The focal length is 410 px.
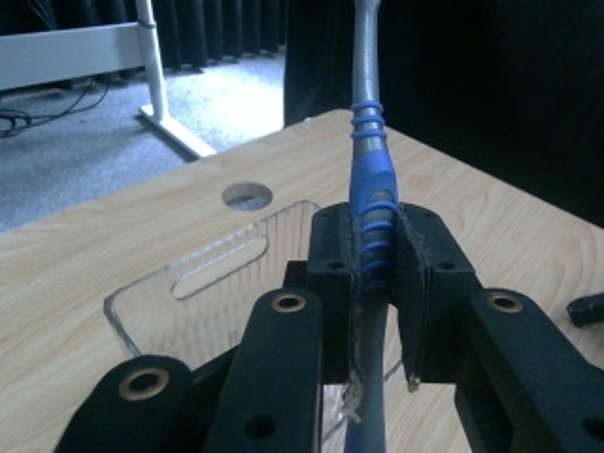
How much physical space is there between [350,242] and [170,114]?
6.337 feet

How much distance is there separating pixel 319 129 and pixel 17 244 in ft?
1.149

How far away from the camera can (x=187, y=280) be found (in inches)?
7.32

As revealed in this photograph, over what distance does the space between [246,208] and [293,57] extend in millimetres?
1216

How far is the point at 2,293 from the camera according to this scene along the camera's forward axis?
11.99 inches

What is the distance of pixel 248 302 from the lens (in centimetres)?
22.6

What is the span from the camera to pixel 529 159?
1.104 m

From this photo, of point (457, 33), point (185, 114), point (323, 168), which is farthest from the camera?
point (185, 114)

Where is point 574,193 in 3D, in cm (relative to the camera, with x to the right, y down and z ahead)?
(74.1, -9.0, 105.3)

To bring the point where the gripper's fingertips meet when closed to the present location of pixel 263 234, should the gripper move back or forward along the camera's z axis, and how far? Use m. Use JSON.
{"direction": "forward", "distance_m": 0.095}

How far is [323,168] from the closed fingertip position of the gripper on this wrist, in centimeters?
36.3

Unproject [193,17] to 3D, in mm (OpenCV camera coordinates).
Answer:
(-558, -1081, 2164)

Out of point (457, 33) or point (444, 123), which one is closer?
point (457, 33)

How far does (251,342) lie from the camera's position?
0.209ft

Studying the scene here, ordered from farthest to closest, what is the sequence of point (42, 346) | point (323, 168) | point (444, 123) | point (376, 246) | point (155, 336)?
point (444, 123)
point (323, 168)
point (42, 346)
point (155, 336)
point (376, 246)

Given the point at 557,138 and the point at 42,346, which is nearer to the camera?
the point at 42,346

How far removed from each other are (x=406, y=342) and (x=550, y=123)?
117.7 centimetres

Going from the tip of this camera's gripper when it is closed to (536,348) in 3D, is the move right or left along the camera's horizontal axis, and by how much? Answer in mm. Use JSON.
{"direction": "right", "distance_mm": 16}

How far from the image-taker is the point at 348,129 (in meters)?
0.550

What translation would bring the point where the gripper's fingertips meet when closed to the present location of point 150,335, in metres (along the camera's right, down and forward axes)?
(-0.085, 0.040, 0.073)

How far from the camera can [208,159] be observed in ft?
1.523

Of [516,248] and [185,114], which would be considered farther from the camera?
[185,114]

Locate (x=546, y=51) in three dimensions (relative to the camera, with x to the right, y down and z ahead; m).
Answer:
(0.611, -0.438, 0.974)

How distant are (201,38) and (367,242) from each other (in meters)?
2.433

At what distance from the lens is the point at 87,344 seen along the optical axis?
0.277 meters

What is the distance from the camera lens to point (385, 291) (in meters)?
0.102

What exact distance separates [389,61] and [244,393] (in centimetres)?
136.0
